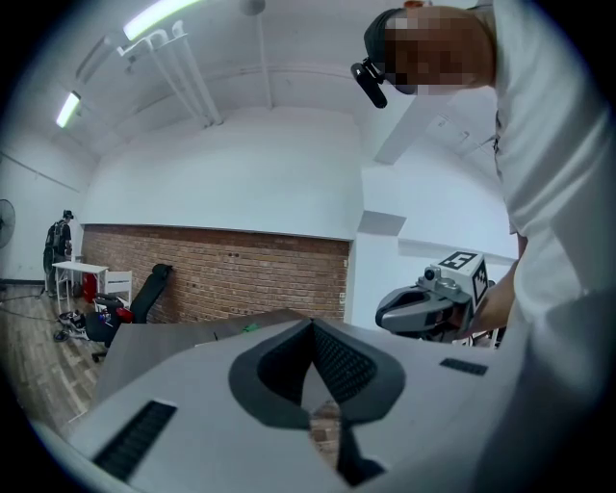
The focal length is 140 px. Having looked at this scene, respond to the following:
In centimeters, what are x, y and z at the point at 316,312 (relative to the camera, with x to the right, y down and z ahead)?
(8.1, 60.0, 125.7)

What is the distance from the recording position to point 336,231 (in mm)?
1204

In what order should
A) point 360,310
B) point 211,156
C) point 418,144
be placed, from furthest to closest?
point 418,144
point 211,156
point 360,310

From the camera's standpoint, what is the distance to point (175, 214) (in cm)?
114.7

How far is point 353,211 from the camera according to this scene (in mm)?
1208

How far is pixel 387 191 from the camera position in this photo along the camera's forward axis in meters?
1.042

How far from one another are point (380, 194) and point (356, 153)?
1.994ft

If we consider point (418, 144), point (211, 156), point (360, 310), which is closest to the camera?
point (360, 310)

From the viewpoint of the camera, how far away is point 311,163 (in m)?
1.257

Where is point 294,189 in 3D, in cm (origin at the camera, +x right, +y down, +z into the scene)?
(-11.7, -50.9, 122.2)

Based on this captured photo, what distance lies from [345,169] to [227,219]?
1170 millimetres

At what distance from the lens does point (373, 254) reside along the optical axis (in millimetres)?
1140

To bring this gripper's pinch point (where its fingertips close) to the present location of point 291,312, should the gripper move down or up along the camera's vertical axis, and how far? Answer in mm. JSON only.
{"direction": "down", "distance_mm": 493}

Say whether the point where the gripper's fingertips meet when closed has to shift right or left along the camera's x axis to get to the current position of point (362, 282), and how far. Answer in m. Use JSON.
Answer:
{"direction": "right", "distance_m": 0.437}

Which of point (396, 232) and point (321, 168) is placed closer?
point (396, 232)

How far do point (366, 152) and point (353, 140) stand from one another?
320mm

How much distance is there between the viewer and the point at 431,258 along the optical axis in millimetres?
1359

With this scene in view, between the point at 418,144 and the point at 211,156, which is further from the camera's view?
the point at 418,144

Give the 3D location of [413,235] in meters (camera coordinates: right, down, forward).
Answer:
(1.063, -0.116, 1.264)

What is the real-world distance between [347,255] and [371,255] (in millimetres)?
237

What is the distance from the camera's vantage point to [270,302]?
1.243m

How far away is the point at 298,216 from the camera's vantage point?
120.1cm

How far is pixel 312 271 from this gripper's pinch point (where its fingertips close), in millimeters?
1198

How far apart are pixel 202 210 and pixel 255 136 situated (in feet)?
3.092

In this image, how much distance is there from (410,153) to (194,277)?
279.8 cm

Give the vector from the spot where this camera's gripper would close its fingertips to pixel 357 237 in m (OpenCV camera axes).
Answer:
(0.405, -0.132, 1.044)

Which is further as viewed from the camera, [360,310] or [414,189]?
[414,189]
